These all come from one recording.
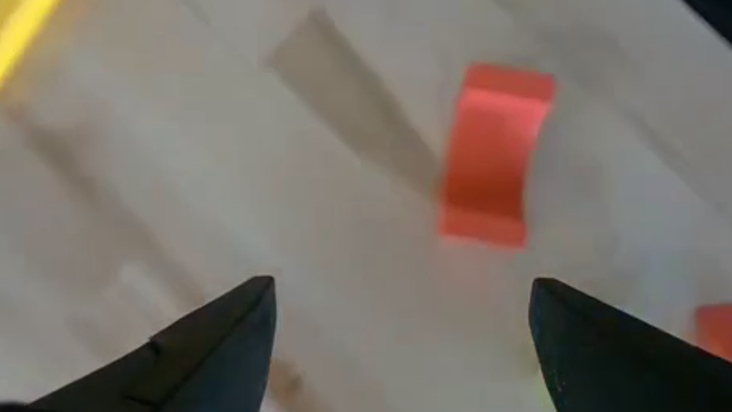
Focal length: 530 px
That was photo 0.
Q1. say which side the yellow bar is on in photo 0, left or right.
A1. left

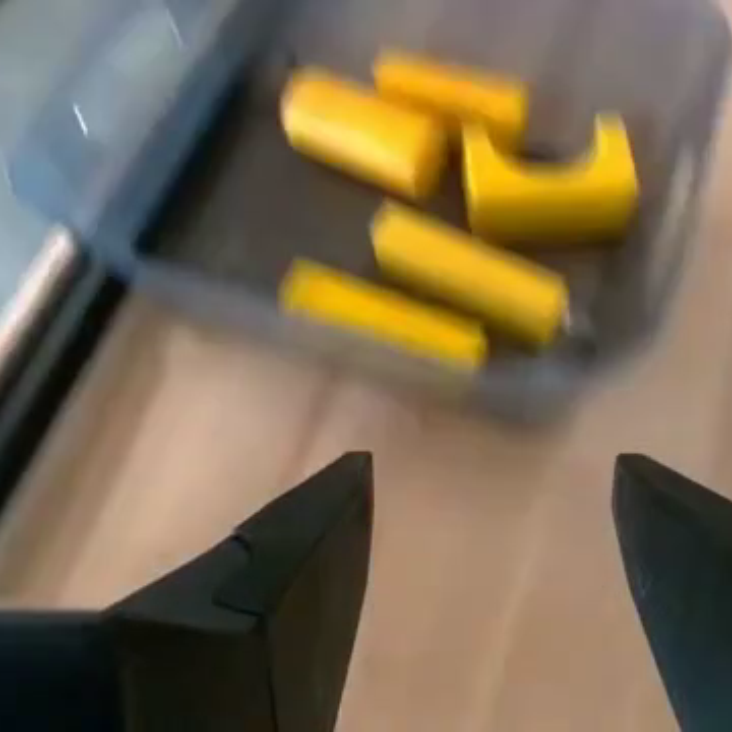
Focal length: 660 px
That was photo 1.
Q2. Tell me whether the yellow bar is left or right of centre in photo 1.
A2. right

